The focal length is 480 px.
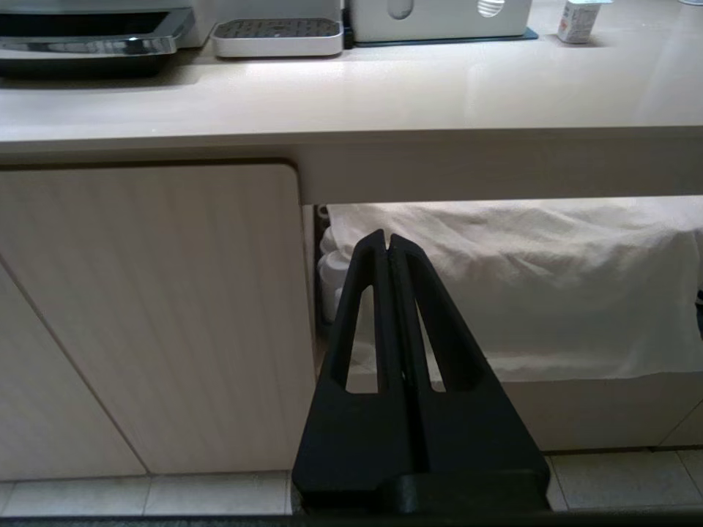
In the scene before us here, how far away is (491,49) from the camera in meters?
0.723

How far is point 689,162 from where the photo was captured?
1.895 ft

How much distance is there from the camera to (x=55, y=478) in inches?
44.02

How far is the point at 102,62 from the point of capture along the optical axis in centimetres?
62.8

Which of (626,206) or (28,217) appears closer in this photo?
(28,217)

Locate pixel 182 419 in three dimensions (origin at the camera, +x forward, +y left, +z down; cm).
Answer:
(92.9, 33.3, 30.8)

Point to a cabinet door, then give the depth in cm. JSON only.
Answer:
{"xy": [118, 307], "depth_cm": 69.8}

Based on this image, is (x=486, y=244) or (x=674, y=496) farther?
(x=674, y=496)

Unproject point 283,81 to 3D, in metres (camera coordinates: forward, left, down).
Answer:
(0.634, 0.090, -0.241)

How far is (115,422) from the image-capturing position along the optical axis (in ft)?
3.048

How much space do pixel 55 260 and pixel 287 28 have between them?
463mm

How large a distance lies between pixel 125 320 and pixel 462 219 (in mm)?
597

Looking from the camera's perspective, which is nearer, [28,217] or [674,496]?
[28,217]

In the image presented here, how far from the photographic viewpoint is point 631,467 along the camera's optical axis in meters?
1.146

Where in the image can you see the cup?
(579, 17)

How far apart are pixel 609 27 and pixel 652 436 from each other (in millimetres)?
901

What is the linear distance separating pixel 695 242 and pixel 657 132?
0.403 metres

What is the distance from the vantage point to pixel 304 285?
2.250 ft

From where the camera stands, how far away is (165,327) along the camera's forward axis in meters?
0.735
